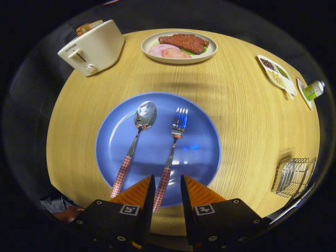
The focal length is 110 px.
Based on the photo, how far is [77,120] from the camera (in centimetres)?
23.9

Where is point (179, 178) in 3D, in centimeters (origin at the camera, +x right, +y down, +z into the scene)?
(1.9, 9.8, 17.0)

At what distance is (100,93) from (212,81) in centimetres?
26.5

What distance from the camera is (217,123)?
0.636 feet

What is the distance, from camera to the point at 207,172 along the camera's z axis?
0.526 ft

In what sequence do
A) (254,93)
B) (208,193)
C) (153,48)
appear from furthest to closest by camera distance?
1. (153,48)
2. (254,93)
3. (208,193)

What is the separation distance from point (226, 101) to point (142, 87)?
175 mm

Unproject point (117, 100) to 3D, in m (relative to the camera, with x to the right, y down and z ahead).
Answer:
(-0.111, -0.066, 0.230)

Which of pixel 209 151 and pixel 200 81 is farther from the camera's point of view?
pixel 200 81

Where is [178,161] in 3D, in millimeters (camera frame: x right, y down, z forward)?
(18, 66, 178)

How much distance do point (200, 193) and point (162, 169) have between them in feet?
0.317

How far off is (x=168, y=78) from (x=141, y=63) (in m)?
0.102

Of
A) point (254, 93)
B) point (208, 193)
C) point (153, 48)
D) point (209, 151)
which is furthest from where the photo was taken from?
point (153, 48)

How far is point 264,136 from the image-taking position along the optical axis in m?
0.174

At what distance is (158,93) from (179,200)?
20.6cm

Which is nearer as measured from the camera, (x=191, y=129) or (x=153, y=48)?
(x=191, y=129)

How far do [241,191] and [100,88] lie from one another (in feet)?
1.401

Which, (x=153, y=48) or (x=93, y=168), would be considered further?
(x=153, y=48)

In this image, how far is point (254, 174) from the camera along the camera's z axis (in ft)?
0.522

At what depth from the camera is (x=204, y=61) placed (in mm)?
232

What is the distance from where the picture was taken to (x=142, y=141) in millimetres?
194

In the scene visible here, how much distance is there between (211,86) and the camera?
0.213m

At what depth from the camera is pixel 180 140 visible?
0.187 metres
